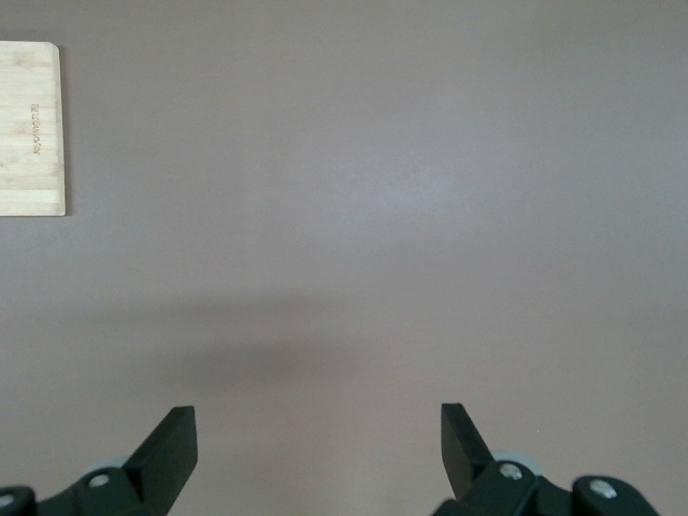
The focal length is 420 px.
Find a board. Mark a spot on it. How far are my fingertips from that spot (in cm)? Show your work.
Where the fingertips would meet: at (319, 411), depth ≈ 16.4 cm
Board: at (32, 145), depth ≈ 58.4 cm
Forward = object depth - fingertip depth = 58.4 - 16.4 = 42.0 cm
Right of the fingertips ≈ -43.5 cm
Down from the fingertips ≈ -22.2 cm
Distance = √(forward² + right² + down²) = √(42.0² + (-43.5)² + (-22.2)²) = 64.4 cm
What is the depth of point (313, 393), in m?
0.628
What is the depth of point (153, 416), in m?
0.623
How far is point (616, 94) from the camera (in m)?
0.613
